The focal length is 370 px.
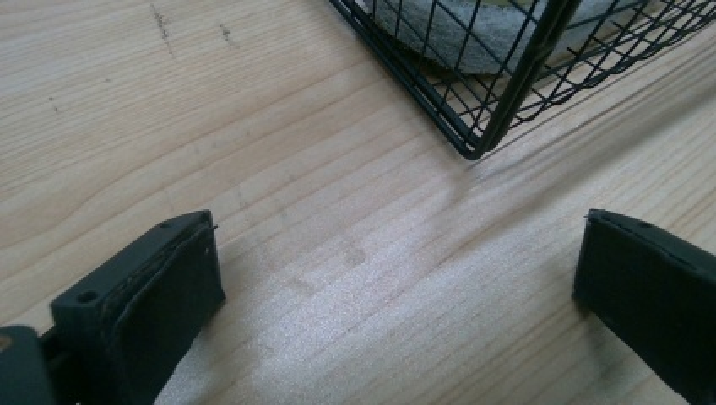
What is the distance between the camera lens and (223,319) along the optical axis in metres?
0.096

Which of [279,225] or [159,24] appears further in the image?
[159,24]

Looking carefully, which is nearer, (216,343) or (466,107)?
(216,343)

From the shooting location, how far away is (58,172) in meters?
0.115

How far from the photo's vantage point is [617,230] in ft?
0.244

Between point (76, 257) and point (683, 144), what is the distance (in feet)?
0.628

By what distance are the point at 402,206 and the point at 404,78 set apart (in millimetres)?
49

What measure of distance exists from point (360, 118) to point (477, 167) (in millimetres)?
42

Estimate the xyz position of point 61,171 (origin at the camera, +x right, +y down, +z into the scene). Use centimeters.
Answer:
(-9.4, -1.0, 11.5)

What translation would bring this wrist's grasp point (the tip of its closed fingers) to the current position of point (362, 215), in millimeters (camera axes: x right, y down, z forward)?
(-8, -4, -4)

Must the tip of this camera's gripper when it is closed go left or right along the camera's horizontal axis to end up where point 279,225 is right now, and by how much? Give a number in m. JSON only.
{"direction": "left", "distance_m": 0.033}

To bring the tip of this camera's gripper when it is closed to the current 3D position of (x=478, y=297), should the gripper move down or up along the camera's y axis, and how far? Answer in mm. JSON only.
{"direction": "down", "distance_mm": 18}

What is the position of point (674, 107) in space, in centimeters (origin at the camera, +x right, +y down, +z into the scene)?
(11.1, -3.4, 12.8)

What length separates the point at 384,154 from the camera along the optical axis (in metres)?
0.119

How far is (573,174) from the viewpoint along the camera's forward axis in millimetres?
116

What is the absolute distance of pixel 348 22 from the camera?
14.7 cm

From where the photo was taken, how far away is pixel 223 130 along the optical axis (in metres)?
0.123

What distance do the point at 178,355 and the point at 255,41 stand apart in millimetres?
117

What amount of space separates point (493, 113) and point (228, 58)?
0.100 m

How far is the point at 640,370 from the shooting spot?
9.1 centimetres

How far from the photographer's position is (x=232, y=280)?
10.0 cm

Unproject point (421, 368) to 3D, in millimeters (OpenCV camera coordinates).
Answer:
(16, 41, 91)

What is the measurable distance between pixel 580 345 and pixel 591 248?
2.9 cm

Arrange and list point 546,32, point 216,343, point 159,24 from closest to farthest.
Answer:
point 546,32, point 216,343, point 159,24

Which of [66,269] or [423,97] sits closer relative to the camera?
[66,269]

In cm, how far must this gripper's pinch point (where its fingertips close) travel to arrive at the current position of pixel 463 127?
3.9

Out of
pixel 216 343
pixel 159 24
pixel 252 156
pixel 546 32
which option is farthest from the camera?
pixel 159 24
